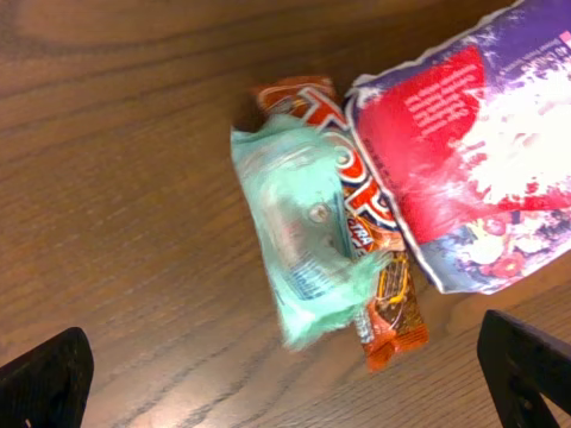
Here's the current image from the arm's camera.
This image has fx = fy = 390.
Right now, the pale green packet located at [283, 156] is 0.11m from the gripper tips.
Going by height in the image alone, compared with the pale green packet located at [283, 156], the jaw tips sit lower.
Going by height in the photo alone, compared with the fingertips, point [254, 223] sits higher.
